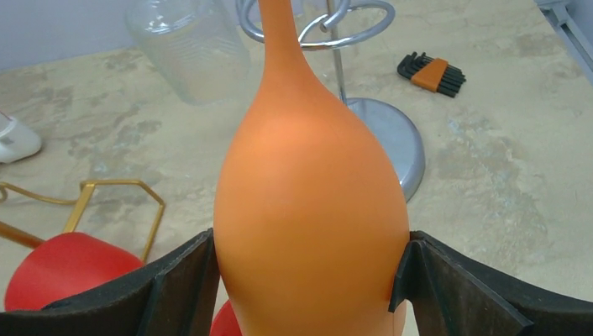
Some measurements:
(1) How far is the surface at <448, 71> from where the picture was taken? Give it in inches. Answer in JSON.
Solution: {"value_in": 16.3}
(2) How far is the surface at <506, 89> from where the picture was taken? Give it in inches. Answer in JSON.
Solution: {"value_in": 15.3}
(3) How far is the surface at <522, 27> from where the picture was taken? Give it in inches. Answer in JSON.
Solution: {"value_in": 17.1}
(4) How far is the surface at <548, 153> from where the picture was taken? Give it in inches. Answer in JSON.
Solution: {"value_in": 13.2}
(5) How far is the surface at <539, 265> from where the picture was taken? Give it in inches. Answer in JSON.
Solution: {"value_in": 11.2}
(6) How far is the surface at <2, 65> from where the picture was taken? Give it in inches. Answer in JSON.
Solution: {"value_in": 24.8}
